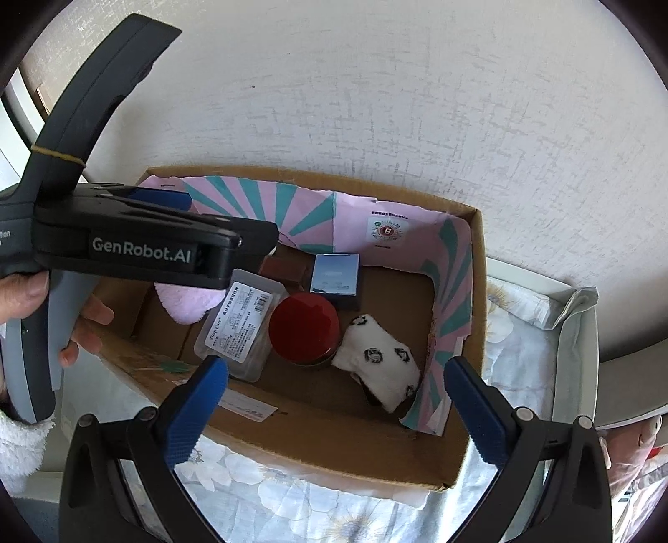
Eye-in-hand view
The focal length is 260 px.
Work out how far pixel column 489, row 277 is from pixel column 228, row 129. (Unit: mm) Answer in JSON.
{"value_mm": 248}

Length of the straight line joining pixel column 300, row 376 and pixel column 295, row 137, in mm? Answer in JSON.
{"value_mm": 172}

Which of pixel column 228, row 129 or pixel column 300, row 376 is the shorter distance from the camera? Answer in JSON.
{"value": "pixel column 228, row 129"}

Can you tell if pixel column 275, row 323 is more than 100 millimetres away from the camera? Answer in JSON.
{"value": true}

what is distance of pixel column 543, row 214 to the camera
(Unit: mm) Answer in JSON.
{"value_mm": 131}

